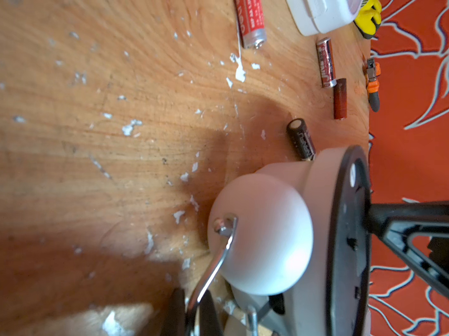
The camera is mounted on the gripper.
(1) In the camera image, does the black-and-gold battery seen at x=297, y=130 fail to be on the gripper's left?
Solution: Yes
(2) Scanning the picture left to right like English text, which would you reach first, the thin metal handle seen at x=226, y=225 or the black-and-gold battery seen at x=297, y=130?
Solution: The thin metal handle
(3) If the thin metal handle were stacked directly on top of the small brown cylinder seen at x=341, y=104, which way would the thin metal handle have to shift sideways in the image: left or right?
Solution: Right
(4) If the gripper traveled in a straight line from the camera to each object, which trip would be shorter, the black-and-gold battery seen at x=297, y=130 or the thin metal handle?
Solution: The thin metal handle
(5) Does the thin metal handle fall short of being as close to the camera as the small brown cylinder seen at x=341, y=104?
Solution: No
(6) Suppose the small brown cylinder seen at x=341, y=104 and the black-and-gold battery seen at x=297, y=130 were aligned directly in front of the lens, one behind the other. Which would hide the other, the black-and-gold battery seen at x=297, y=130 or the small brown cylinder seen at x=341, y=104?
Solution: The black-and-gold battery
